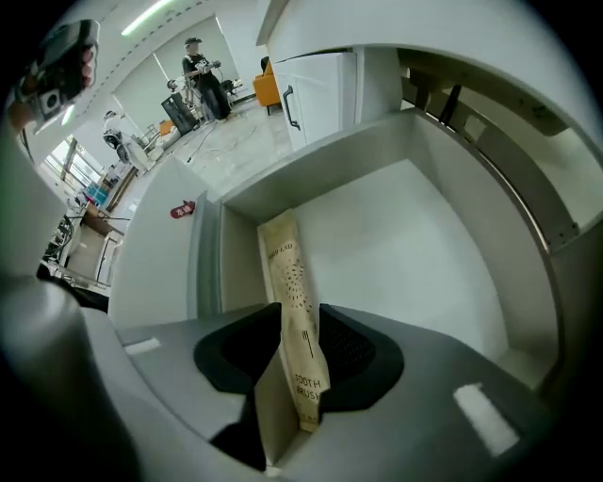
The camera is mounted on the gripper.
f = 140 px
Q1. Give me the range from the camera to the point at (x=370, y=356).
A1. 1.8 inches

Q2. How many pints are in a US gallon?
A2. There are eight pints in a US gallon.

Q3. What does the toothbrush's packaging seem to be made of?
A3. It seems to be made of brown paper.

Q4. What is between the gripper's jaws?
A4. It is a long, slim tan packet with dark printing that includes the words "tooth brush".

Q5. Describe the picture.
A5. A wide-angle view shows a gripper at a tan toothbrush packet in an otherwise empty open drawer, with a bright room and people and equipment in the background.

